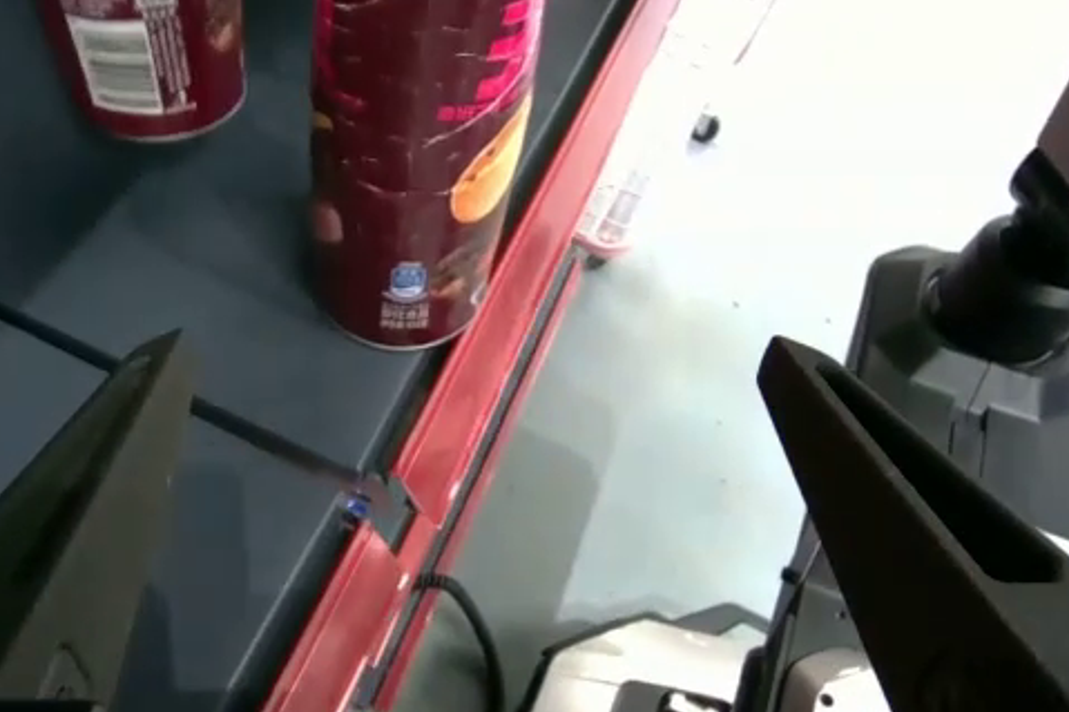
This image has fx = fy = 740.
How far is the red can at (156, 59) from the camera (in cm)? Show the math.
Physical size ≈ 6.3 cm
Opposite edges: (59, 59), (242, 59)
Size in the image = 242 - 59 = 183 px
Distance = focal length · physical size / size in the image = 740 · 6.3 / 183 = 25.5 cm
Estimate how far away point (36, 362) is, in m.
0.255
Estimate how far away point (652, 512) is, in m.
1.294
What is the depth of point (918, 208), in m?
1.792
